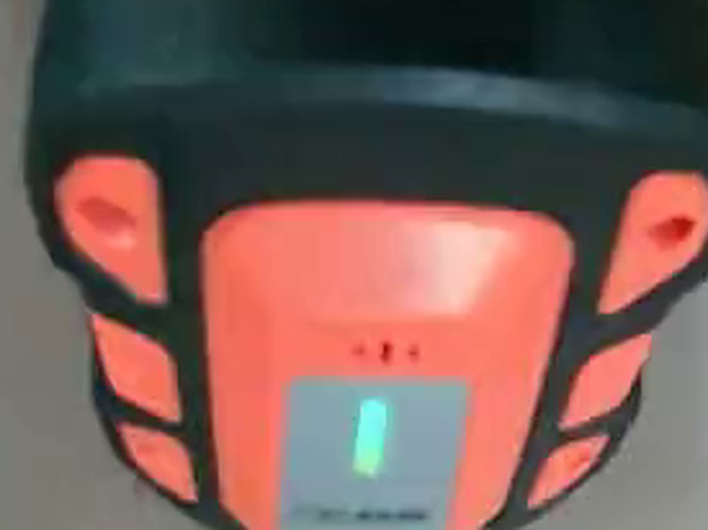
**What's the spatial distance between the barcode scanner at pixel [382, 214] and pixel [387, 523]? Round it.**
6 cm

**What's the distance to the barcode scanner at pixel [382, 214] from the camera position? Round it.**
9 cm

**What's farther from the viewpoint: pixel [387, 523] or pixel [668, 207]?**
pixel [387, 523]

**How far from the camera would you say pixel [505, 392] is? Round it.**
11 cm

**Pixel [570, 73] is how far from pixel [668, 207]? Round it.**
2 cm

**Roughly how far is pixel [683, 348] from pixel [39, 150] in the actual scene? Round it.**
12 cm

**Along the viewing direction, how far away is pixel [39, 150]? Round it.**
9 cm

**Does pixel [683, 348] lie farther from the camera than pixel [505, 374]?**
yes

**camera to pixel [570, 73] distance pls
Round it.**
8 cm

